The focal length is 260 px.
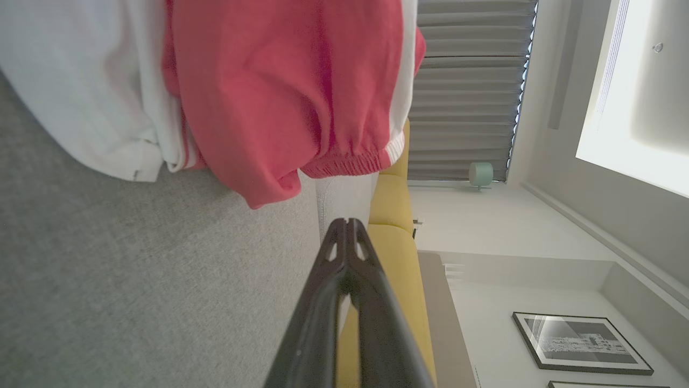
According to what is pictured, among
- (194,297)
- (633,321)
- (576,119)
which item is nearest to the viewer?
(194,297)

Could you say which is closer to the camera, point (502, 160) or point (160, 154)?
point (160, 154)

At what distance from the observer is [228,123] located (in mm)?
99

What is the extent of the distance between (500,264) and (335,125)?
7.339 ft

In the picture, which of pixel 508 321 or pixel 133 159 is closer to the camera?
pixel 133 159

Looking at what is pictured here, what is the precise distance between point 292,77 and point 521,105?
395.1cm

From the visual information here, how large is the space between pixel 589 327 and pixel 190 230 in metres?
2.272

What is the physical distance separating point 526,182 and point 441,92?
165.3 centimetres

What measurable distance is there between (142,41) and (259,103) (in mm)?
49

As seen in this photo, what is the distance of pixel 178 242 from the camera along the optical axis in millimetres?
141

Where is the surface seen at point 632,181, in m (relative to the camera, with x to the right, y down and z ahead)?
(2.262, -0.197, 1.956)

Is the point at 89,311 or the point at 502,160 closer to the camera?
the point at 89,311

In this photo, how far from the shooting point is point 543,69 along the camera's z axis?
117.15 inches

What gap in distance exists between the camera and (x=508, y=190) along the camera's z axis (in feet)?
10.840

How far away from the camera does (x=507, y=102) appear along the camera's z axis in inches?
127.15

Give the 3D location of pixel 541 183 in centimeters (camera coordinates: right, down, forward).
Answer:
(240.7, -27.9, 315.9)

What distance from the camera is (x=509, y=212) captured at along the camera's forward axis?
2.668 meters

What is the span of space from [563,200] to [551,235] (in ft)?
2.859

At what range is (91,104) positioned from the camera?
0.297ft

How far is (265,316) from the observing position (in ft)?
0.783

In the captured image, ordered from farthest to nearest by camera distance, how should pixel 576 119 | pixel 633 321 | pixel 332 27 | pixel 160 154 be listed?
pixel 576 119 → pixel 633 321 → pixel 160 154 → pixel 332 27

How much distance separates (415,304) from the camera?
112.7 centimetres

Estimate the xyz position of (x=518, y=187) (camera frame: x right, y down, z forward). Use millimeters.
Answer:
(2253, -240, 3370)
